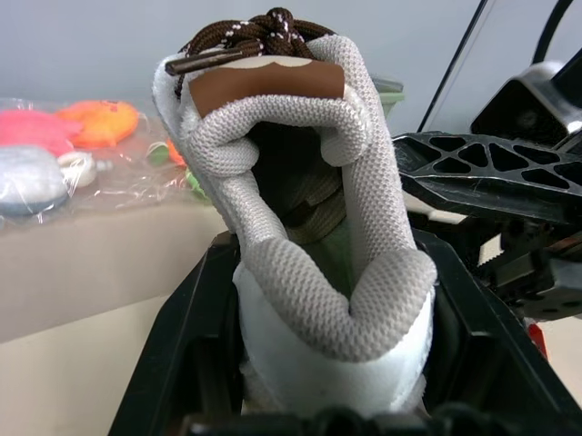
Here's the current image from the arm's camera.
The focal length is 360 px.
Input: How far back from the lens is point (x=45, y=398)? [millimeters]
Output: It's 213 millimeters away.
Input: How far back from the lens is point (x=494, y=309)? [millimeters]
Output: It's 62 millimeters away.
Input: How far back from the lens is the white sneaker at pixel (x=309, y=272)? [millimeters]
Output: It's 59 millimeters away.
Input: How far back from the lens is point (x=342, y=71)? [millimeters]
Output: It's 66 millimeters away.
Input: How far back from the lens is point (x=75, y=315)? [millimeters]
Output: It's 261 millimeters away.
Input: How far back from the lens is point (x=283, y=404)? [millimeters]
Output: It's 62 millimeters away.
